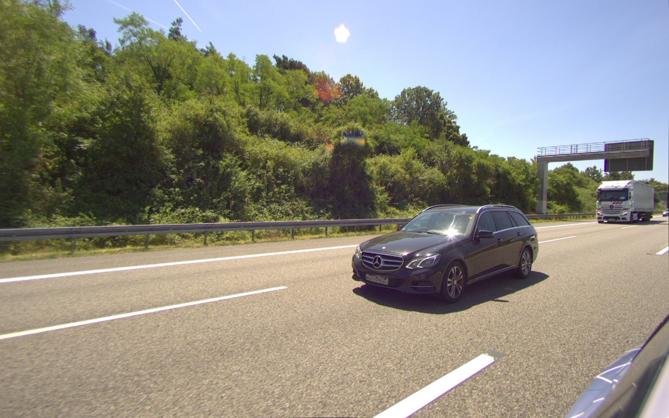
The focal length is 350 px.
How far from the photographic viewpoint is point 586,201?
57730 millimetres

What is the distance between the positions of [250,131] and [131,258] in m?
17.5

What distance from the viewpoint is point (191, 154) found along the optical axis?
695 inches

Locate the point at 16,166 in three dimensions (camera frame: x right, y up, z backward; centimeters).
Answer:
(-1117, 132, -1234)

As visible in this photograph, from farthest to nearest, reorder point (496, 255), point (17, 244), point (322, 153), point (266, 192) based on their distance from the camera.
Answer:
point (322, 153)
point (266, 192)
point (17, 244)
point (496, 255)

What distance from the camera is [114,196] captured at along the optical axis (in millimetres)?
14556

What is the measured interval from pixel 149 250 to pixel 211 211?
530 cm

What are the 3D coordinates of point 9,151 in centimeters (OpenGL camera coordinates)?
(-1122, 182, -1212)

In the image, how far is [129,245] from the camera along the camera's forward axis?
11.5 m

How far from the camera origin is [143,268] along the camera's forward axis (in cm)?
801

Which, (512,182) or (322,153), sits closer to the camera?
(322,153)

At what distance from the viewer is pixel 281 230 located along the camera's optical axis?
1694 cm

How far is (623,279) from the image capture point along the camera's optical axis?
6.99m

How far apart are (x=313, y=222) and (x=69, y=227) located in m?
9.04

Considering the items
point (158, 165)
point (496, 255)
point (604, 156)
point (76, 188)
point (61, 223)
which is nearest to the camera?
point (496, 255)

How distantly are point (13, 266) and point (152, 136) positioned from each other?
29.4 feet

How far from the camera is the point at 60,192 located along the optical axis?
13870mm

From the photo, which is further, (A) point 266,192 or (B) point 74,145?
(A) point 266,192

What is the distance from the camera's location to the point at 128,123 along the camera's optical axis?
15.1 metres

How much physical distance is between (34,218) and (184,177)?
5.83 metres

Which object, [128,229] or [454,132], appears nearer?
[128,229]

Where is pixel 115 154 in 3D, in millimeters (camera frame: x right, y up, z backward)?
(-9665, 2205, -15555)

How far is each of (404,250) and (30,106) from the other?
1529 cm
